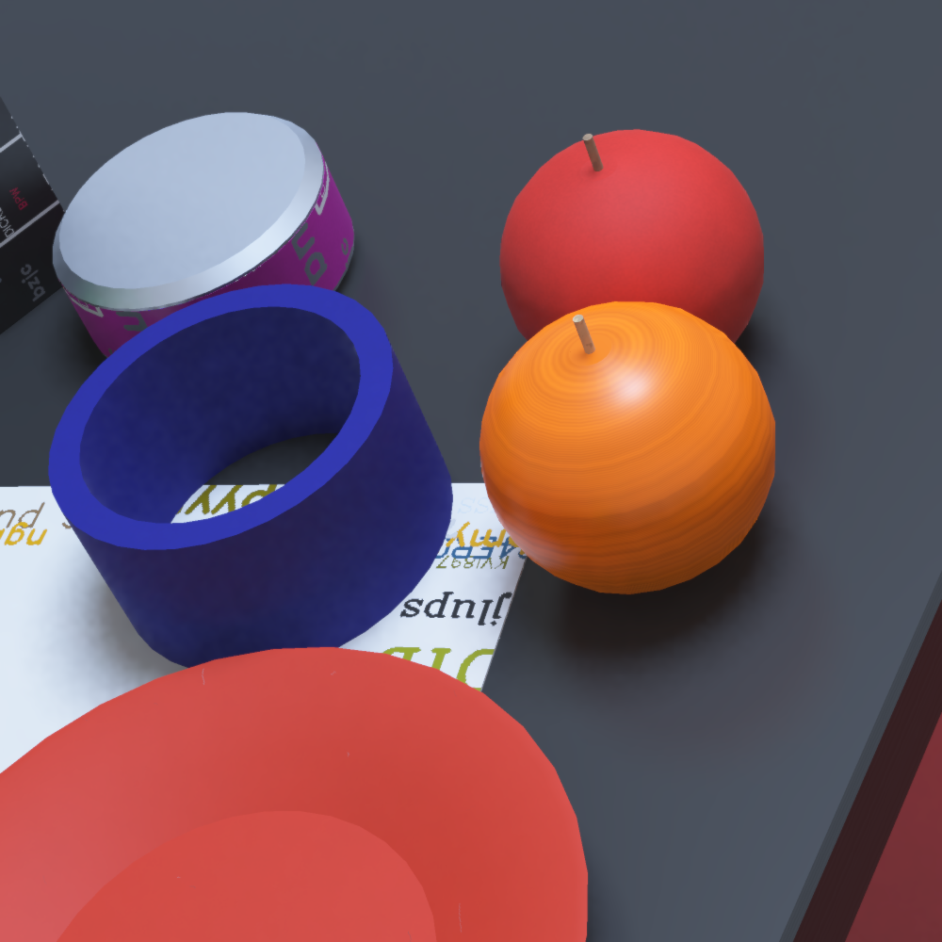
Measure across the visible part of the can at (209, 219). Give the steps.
Real size ~ 8.5 cm
Edge pixels: (53, 266), (334, 183)
Apparent size = sqrt((334 - 53)**2 + (266 - 183)**2) = 293 px
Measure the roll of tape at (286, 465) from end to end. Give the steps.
Real size ~ 9.0 cm
Edge pixels: (89, 556), (418, 405)
Apparent size = sqrt((418 - 89)**2 + (556 - 405)**2) = 362 px
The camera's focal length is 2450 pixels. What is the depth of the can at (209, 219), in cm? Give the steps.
Distance from the camera = focal length * real size / apparent size = 2450 * 8.5 / 293 = 71.1 cm
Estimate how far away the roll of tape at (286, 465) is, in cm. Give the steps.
Distance from the camera = focal length * real size / apparent size = 2450 * 9.0 / 362 = 60.9 cm
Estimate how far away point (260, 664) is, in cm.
59.5
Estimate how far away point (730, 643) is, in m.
0.578
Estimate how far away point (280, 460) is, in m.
0.674
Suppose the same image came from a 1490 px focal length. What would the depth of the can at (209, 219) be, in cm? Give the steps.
Distance from the camera = focal length * real size / apparent size = 1490 * 8.5 / 293 = 43.2 cm
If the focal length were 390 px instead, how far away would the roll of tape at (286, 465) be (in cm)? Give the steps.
Distance from the camera = focal length * real size / apparent size = 390 * 9.0 / 362 = 9.7 cm
